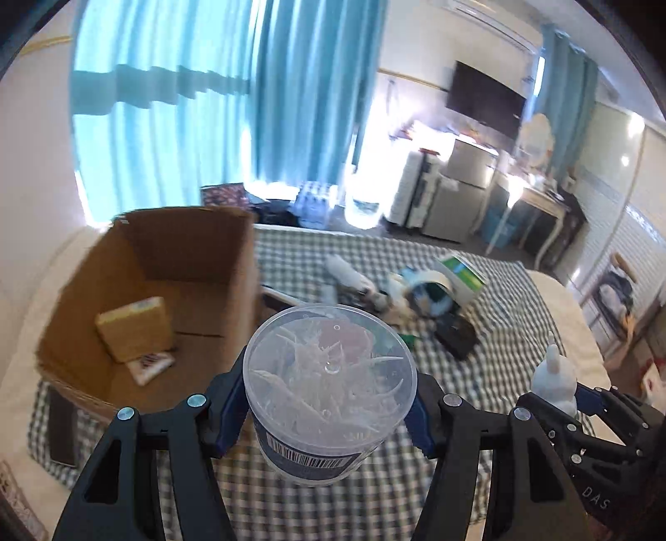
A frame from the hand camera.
<question>Which is the far one, the small brown packet at [133, 331] or the checked cloth at [500, 333]?
[1] the small brown packet
[2] the checked cloth</question>
<answer>2</answer>
<question>Estimate the camera's range to the cardboard box at [158, 258].
[1] 352 mm
[2] 164 mm</question>
<answer>1</answer>
<question>Give the range difference of the point at [329, 168] relative to the point at [400, 77].
[1] 981 mm
[2] 577 mm
[3] 1669 mm</question>
<answer>2</answer>
<question>Distance of the point at [122, 238] from the lens?
[1] 559 mm
[2] 291 mm</question>
<answer>2</answer>
<question>Range to the point at [420, 388]?
[1] 84 mm
[2] 172 mm
[3] 245 mm
[4] 120 mm</question>
<answer>1</answer>
<question>Need depth of the point at [401, 234] from the camera.
[1] 1224 mm
[2] 1758 mm</question>
<answer>2</answer>
